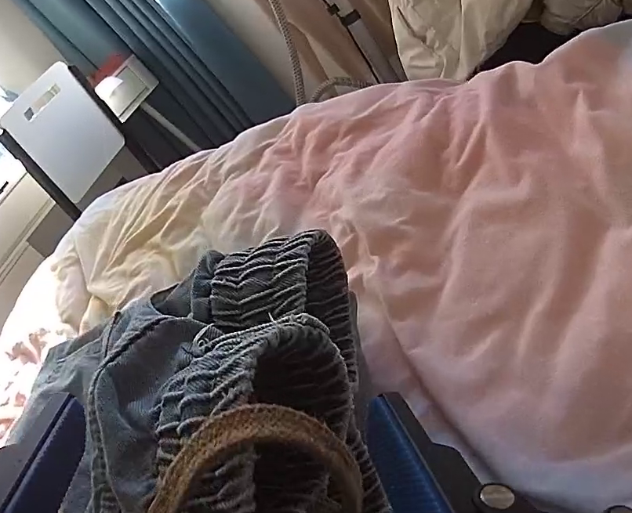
the spot at pixel [568, 63] distance from viewpoint:
289 mm
the spot at pixel [424, 23] range from camera:
765 mm
the spot at pixel [146, 139] distance from lens:
1728 mm
distance the spot at pixel [59, 131] to the spot at pixel [568, 63]:
1254 mm
the spot at pixel [59, 131] camera distance:
1156 mm
the spot at pixel [118, 25] camera range:
1560 mm
the spot at pixel [481, 308] range from camera:
247 mm
dist the spot at pixel [424, 23] to the spot at pixel [146, 139]:
1282 mm
